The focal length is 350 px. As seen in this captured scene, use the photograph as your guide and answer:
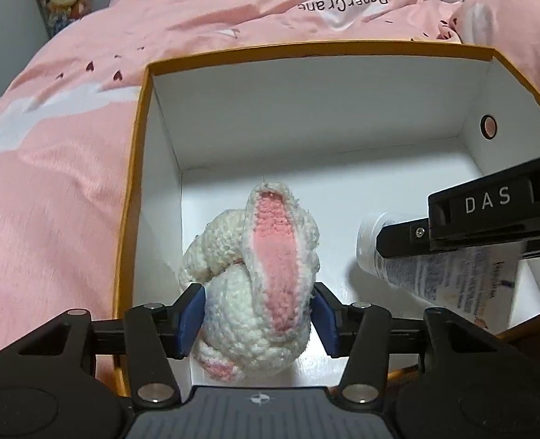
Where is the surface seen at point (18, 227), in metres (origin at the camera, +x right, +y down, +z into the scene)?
(-0.126, 0.005, 0.143)

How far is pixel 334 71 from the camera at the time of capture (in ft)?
0.789

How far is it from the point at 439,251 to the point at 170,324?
4.51 inches

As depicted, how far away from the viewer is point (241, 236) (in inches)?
5.62

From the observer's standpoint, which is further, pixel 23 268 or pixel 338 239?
pixel 338 239

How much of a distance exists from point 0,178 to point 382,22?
0.460 meters

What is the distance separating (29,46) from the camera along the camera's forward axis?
1.237 meters

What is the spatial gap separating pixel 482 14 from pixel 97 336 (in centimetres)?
44.6

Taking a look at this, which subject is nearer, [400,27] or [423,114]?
[423,114]

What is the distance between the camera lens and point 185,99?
0.242 meters

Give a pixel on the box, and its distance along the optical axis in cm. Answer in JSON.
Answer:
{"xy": [132, 177], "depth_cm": 16.1}

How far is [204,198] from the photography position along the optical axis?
29.0cm

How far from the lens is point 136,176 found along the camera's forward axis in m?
0.167

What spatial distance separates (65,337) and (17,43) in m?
1.738

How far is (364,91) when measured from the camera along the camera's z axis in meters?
0.261

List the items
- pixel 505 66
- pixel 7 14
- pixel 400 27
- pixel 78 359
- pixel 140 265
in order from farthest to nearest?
pixel 7 14 > pixel 400 27 > pixel 505 66 > pixel 140 265 > pixel 78 359

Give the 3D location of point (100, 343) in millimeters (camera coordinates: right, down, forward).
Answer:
(-49, 37, 89)

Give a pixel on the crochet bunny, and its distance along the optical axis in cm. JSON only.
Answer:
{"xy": [258, 289], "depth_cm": 12.6}

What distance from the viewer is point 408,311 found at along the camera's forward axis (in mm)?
231
